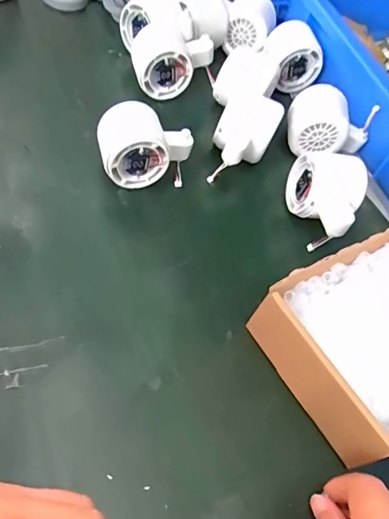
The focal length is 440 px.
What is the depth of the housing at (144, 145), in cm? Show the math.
Endpoints: (98, 145), (193, 145)
Physical span ≈ 8.7 cm
Apparent span = 193 − 98 = 95 px
Distance = focal length × physical span ÷ apparent span = 440 × 8.7 ÷ 95 = 40.3 cm
